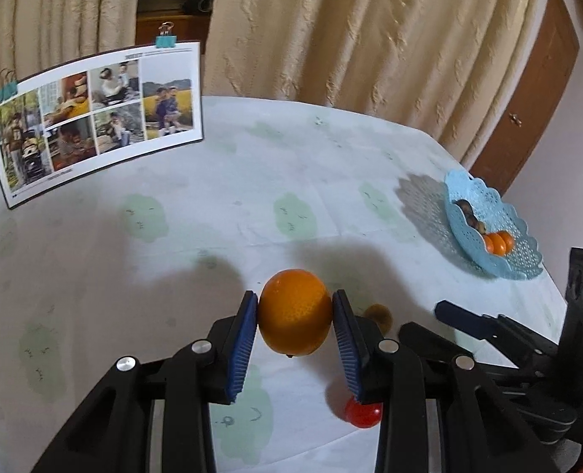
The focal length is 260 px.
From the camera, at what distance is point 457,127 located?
849 millimetres

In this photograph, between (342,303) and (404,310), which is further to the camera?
(404,310)

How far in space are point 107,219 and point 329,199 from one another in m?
0.25

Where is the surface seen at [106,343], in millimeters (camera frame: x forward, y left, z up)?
(140, 133, -78)

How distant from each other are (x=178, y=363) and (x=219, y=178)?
0.25 m

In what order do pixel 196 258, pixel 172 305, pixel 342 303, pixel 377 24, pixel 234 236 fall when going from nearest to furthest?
pixel 342 303 < pixel 172 305 < pixel 196 258 < pixel 234 236 < pixel 377 24

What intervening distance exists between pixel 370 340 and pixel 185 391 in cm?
6.1

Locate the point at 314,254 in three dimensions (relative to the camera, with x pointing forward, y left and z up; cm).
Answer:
(24.4, -2.2, -1.7)

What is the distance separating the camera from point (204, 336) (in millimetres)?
169

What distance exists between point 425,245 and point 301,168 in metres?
0.19

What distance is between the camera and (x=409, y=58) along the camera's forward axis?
0.66 metres

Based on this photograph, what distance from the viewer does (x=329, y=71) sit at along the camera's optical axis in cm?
57.5

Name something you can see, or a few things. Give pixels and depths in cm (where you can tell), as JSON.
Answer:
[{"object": "tabletop", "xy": [255, 190], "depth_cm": 28.6}, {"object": "clipped-up family photo sheet", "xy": [94, 117], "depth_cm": 21.4}, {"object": "orange", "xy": [292, 311], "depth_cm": 10.9}, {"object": "wooden door", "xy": [530, 100]}]

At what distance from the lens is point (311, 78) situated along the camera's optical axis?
634mm

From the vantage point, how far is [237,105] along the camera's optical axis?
0.39 meters

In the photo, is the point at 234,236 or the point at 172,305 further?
the point at 234,236

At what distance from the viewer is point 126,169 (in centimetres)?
26.0

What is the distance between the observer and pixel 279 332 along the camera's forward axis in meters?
0.11
